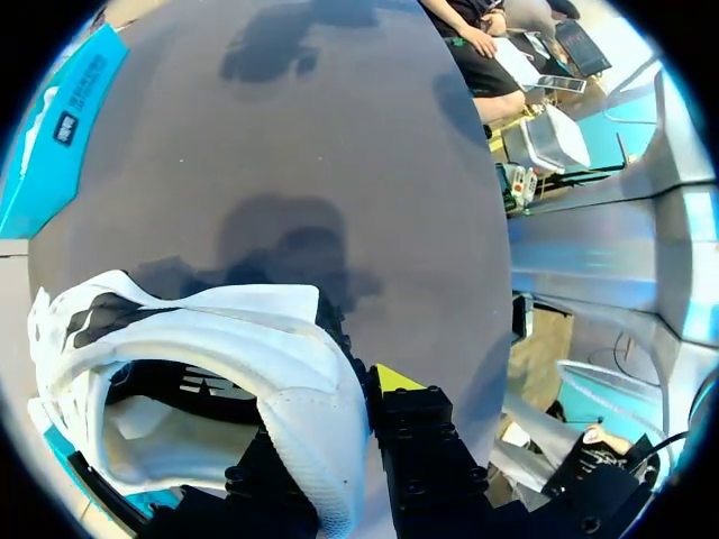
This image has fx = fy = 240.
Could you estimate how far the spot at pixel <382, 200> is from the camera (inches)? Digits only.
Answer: 9.5
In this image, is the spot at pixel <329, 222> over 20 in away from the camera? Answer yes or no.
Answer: no
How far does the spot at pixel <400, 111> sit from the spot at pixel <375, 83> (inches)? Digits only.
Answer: 2.1
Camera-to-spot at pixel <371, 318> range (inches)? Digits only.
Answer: 9.7
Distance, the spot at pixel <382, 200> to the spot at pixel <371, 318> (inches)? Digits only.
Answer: 4.9
